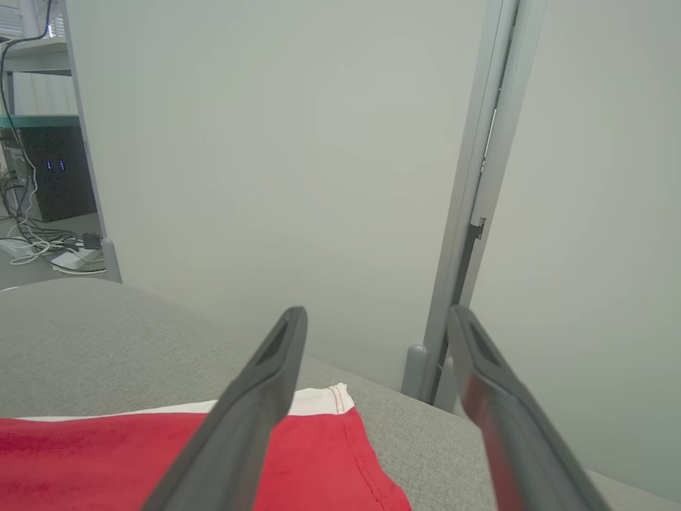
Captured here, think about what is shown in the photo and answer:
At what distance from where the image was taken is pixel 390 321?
0.67 metres

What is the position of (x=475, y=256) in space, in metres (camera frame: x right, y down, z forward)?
(0.219, 0.002, 0.556)

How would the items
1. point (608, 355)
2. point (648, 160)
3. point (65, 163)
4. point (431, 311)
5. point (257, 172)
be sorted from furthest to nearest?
point (65, 163)
point (257, 172)
point (431, 311)
point (608, 355)
point (648, 160)

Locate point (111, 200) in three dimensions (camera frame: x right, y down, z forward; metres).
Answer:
(-0.633, -0.150, 1.030)

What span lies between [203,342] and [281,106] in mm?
454

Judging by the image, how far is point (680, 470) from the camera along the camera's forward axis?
458 millimetres

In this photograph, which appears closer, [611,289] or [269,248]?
[611,289]

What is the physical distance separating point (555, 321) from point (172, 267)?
0.92 m

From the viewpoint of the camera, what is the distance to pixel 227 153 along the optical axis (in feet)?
2.52

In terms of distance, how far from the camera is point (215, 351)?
401 mm

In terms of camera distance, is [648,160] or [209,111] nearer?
[648,160]

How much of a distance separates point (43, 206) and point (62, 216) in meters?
0.09

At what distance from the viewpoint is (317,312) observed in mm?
760

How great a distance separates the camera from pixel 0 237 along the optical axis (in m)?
1.66

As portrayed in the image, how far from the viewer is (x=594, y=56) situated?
0.42 metres

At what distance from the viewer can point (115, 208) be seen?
1.03 m

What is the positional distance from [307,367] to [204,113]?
2.014 feet

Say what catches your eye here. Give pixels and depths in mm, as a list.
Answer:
- garment (94, 462): 220 mm
